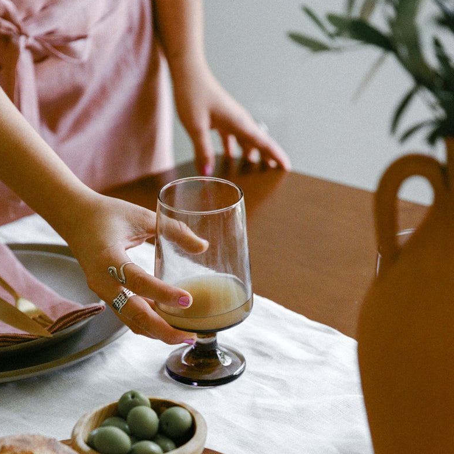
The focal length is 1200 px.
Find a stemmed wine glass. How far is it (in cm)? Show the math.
Position in the image: (204, 274)
Edges: (200, 178), (209, 384)
Span in pixels = sqrt((209 - 200)**2 + (384 - 178)**2) = 206 px
True span ~ 16.5 cm
Distance = focal length * true span / span in pixels = 1200 * 16.5 / 206 = 96.1 cm
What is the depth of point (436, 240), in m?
0.70
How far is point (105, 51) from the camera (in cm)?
137.1
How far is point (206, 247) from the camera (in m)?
0.95
